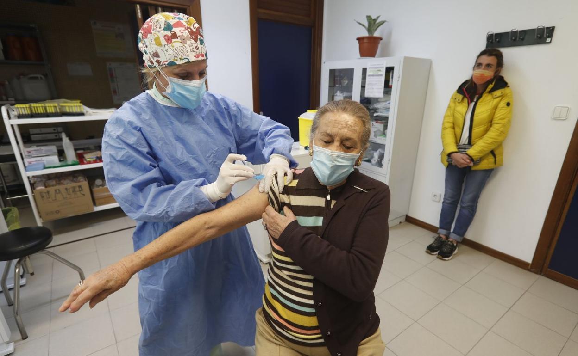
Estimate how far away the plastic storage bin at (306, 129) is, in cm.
213.5
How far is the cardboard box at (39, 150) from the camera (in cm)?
257.0
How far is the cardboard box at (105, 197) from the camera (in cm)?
289.3
